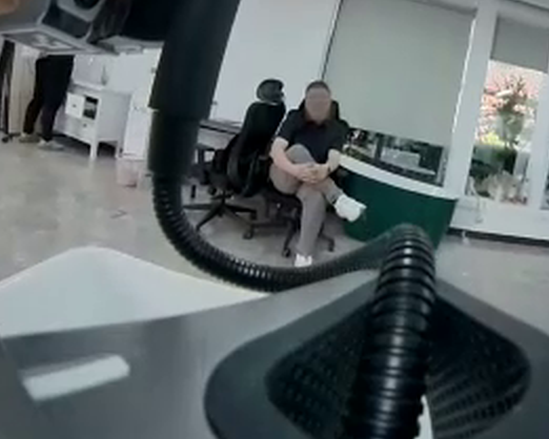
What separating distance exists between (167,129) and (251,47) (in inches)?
138.64

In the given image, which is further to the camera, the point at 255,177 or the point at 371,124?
the point at 371,124

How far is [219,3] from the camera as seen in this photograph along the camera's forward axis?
0.434 ft

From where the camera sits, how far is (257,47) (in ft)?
10.425

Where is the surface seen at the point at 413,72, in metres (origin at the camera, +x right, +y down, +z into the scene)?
(1.358, -1.495, 2.803)

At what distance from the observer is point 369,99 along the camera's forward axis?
10.010 feet

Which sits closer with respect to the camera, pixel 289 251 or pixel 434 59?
pixel 289 251

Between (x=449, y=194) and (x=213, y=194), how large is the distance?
1940mm

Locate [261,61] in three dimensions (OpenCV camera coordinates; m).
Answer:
(-0.223, -1.613, 3.200)

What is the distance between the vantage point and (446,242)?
279.9 centimetres

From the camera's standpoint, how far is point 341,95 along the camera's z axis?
314.2cm

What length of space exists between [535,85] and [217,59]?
3.728 meters

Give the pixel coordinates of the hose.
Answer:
[385, 364]

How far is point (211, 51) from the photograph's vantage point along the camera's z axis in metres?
0.140

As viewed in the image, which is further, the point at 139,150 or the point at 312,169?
the point at 139,150

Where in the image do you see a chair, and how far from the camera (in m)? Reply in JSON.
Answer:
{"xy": [249, 150], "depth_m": 2.330}

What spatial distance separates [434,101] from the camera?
2808 millimetres

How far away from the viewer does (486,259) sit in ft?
8.018

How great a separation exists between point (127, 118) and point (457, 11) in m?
3.931
